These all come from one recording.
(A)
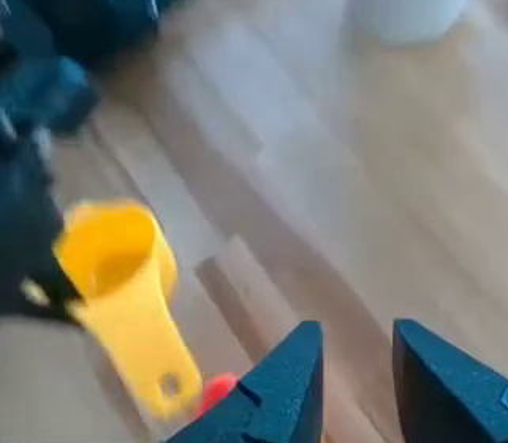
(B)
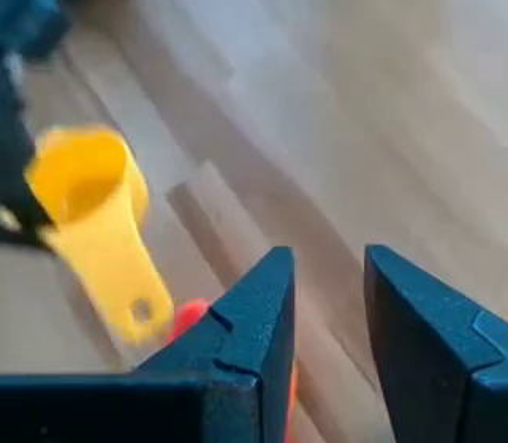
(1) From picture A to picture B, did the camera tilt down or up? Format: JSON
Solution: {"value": "down"}
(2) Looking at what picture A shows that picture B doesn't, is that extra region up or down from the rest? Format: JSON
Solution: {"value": "up"}
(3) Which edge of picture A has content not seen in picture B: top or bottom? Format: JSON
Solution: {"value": "top"}
